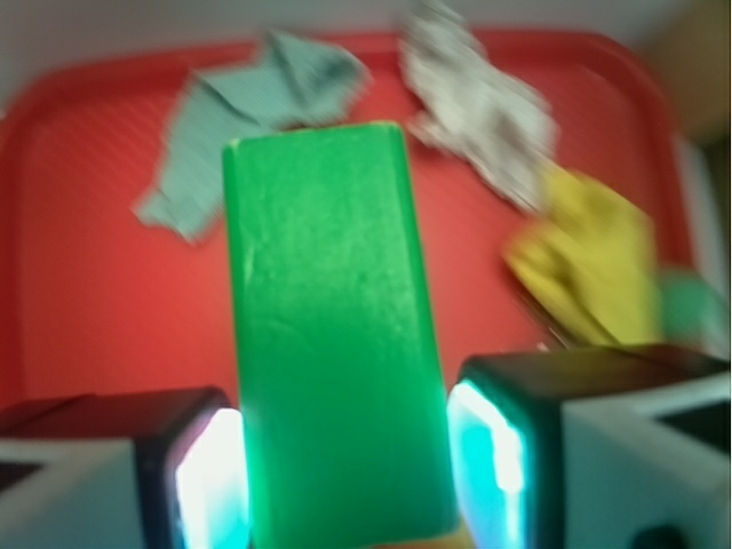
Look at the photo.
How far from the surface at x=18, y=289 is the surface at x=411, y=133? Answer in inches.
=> 9.0
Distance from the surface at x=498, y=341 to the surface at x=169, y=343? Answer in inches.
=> 6.9
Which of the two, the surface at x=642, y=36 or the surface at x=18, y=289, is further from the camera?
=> surface at x=642, y=36
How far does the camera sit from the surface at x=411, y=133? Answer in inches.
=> 8.4
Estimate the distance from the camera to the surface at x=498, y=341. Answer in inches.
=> 8.1
